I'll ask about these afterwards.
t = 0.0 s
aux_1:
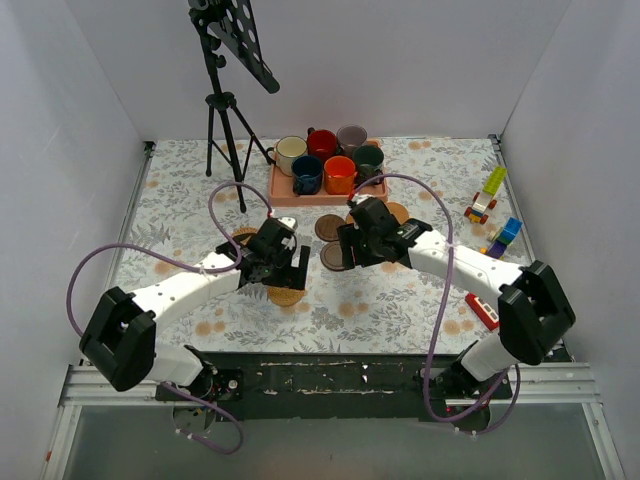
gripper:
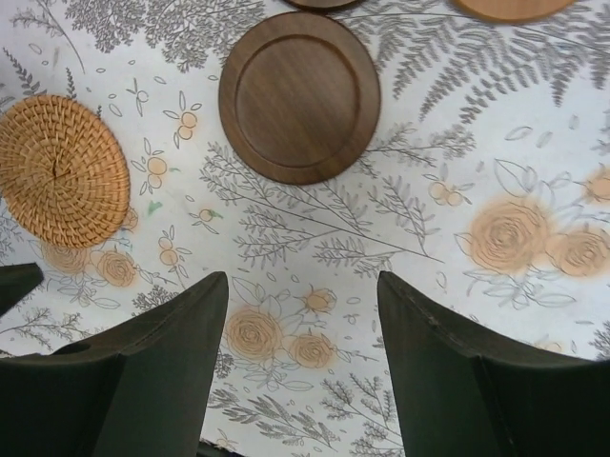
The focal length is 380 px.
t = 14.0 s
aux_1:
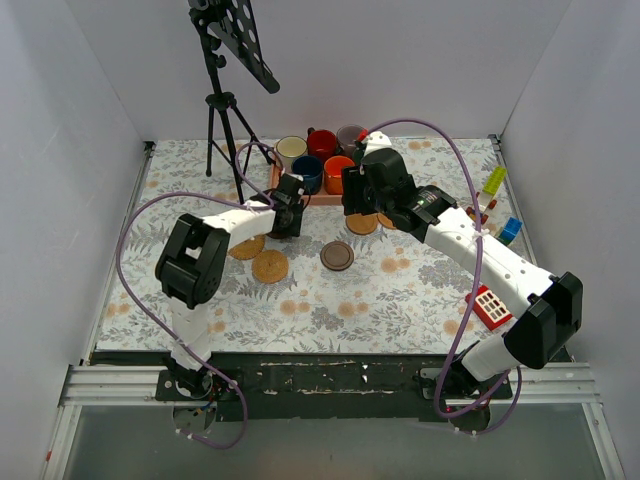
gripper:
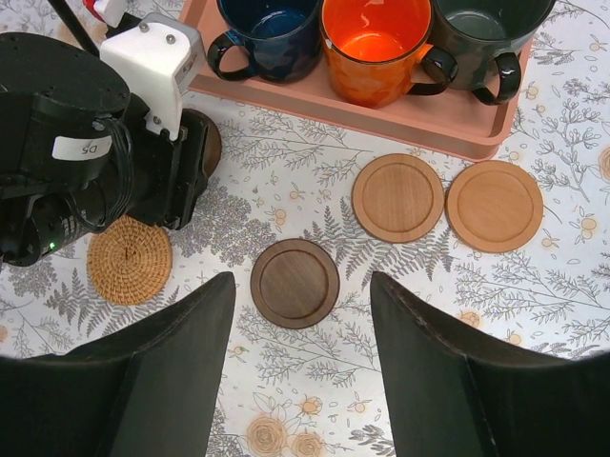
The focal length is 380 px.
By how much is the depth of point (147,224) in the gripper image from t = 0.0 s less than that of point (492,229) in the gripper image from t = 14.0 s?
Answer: 4.3in.
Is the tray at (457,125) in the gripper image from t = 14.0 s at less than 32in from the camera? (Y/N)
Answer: Y.
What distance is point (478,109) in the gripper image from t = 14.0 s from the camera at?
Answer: 14.2in.
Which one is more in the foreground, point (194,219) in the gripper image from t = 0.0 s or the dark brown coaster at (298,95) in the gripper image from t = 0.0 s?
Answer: The dark brown coaster at (298,95) in the gripper image from t = 0.0 s.
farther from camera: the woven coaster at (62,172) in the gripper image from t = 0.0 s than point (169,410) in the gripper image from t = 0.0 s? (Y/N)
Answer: Y.
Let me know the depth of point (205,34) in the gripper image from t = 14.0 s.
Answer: 15.9in.
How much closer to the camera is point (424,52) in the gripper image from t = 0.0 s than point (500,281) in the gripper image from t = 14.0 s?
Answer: 6.5in.
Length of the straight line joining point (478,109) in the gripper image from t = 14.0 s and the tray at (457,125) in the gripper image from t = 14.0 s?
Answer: 1.0in.
